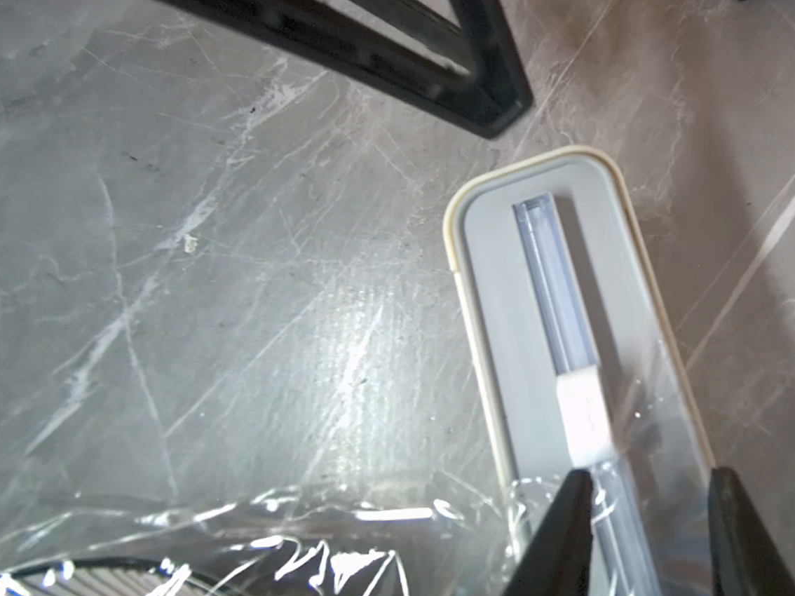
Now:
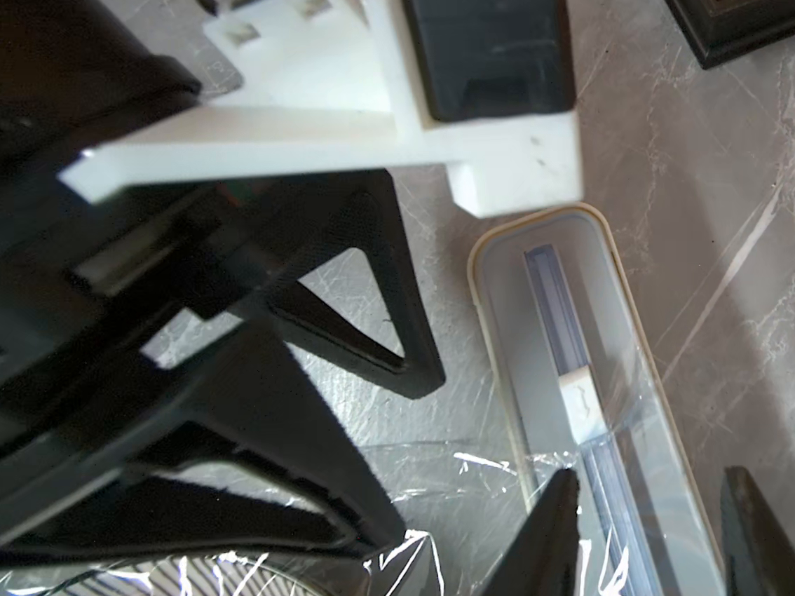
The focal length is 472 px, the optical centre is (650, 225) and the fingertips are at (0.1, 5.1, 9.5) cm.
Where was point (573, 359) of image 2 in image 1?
[575, 354]
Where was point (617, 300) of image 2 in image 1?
[631, 269]
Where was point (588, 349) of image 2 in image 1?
[594, 341]
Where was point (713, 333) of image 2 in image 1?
[748, 313]
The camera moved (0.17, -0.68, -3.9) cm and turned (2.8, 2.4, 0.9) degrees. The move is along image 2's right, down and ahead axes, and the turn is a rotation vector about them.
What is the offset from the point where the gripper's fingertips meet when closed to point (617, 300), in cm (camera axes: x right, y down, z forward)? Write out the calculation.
Match in image 1: (631, 269)
Lens distortion: small
With the camera's turn undone = (631, 269) rotated by (-2.8, -2.4, -0.9) degrees = (612, 293)
Parallax in y = 293 − 300 = -7 px, too small to triangulate
Depth by eye ≈ 16.7 cm
Right of the camera ≈ -1.2 cm
Down from the camera ≈ 2.5 cm
Offset = (right, down, depth) − fingertips = (-1.2, 2.5, 16.7) − (0.1, 5.1, 9.5) = (-1.3, -2.6, 7.2) cm
Between the fingers? no
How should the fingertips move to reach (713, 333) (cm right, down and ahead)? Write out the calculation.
Match in image 1: (748, 313)
Lens distortion: small
With the camera's turn undone = (748, 313) rotated by (-2.8, -2.4, -0.9) degrees = (730, 335)
Parallax in x = 730 − 713 = 17 px
Pixels from centre = 730 − 650 = 80 px
Depth = (focal length × move right − pixels from centre × move ahead) / parallax = (472 × 0.17 − 80 × (-3.9)) / 17 = (80.24 − (-312)) / 17 = 392.24 / 17 = 23.1 cm
Right of the camera ≈ 3.1 cm
Down from the camera ≈ 4.9 cm
Offset = (right, down, depth) − fingertips = (3.1, 4.9, 23.1) − (0.1, 5.1, 9.5) = (3.0, -0.2, 13.6) cm
Between the fingers? no
